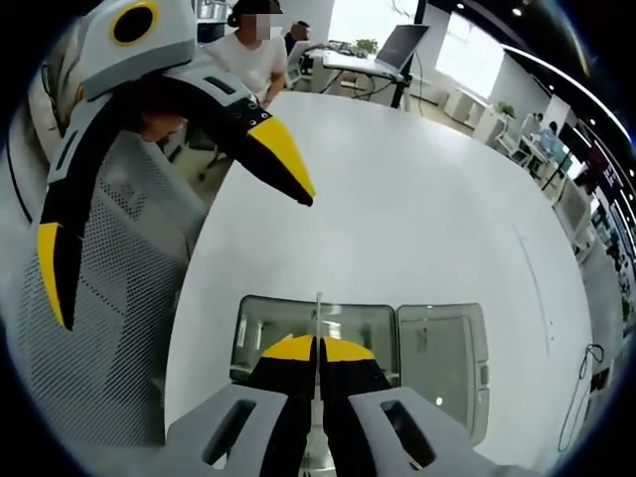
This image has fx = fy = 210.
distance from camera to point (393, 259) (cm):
22.7
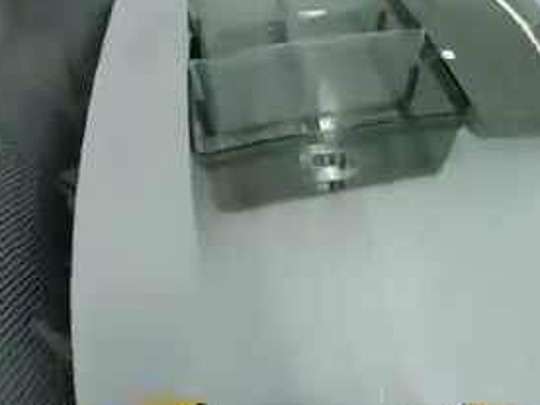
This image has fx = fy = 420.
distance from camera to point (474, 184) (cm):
18.5
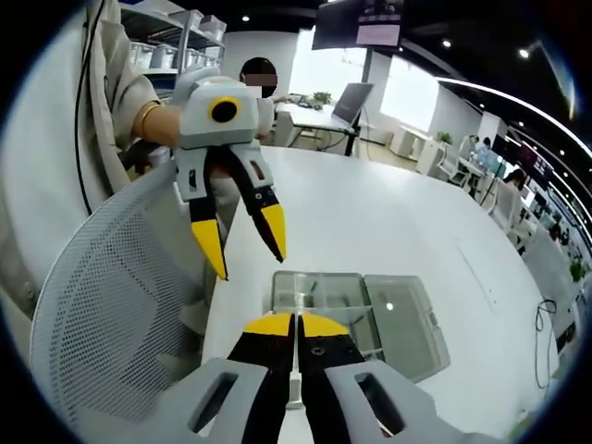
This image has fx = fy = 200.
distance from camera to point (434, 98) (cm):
336.3
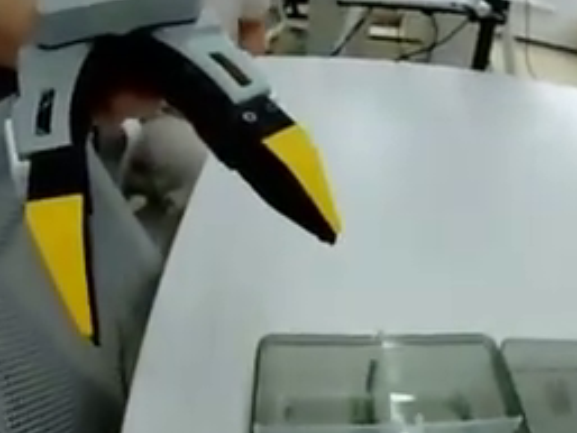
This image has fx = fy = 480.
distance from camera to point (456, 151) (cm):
47.6
